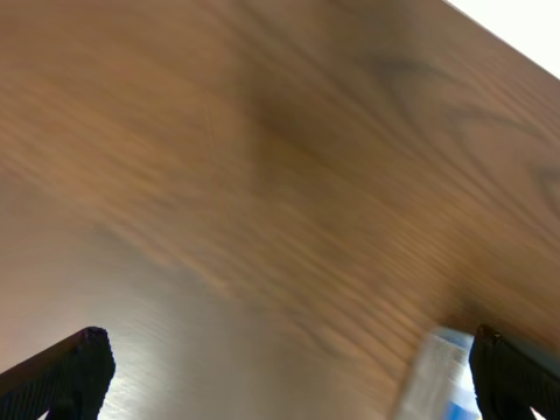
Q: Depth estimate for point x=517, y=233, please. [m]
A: 0.368m
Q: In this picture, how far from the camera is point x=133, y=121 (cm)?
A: 31.9cm
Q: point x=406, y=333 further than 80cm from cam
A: no
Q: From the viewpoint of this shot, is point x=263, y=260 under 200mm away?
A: no
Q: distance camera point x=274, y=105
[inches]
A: 13.4in
